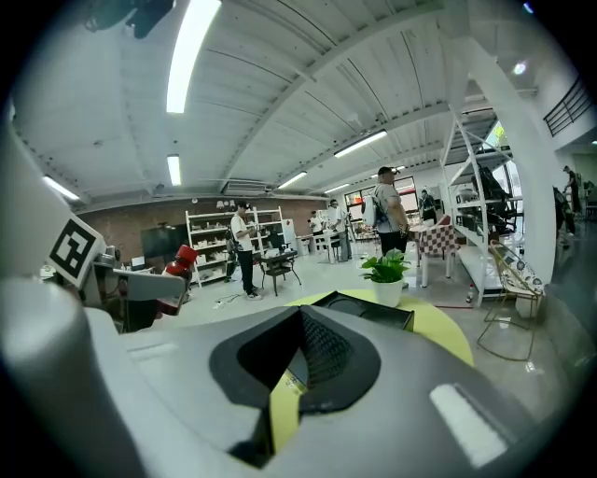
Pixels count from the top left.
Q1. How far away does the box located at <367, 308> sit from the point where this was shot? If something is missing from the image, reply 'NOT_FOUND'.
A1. 0.31 m.

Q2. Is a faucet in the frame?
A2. No.

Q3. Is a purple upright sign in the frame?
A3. No.

